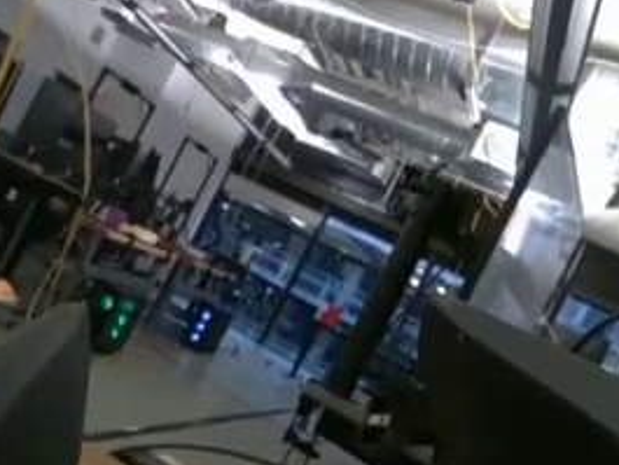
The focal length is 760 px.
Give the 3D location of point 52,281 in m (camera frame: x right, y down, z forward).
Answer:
(-1.573, 0.305, 4.469)

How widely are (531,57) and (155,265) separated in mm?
2764

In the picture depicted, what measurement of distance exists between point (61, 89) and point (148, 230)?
43.85 inches

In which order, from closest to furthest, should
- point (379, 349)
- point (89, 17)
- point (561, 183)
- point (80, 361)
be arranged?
point (80, 361) → point (379, 349) → point (561, 183) → point (89, 17)

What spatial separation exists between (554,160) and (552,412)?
50.74 inches

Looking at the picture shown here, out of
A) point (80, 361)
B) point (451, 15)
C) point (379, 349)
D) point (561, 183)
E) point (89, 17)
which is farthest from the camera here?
point (89, 17)

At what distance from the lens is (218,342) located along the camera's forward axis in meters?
5.139

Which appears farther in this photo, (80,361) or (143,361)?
(143,361)

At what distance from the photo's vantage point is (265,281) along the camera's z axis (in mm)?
5191

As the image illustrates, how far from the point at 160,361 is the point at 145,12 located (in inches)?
93.83

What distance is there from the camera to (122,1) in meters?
4.970

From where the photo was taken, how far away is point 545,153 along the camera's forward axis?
1.207 meters

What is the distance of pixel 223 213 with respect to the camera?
519.4 centimetres

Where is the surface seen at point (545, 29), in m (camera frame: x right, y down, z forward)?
(0.896, -0.791, 3.080)

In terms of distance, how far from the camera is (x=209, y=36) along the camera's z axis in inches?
201.10

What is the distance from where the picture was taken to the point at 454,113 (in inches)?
201.97

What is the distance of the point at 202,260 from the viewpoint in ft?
16.845

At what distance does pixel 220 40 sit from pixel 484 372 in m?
5.231

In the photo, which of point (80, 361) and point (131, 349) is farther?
point (131, 349)

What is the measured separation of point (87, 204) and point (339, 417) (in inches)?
138.23

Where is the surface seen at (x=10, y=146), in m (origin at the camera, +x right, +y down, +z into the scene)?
(-1.790, -0.514, 4.300)

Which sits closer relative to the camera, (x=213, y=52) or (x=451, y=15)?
(x=451, y=15)

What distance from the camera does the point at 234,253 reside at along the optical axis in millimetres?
5181
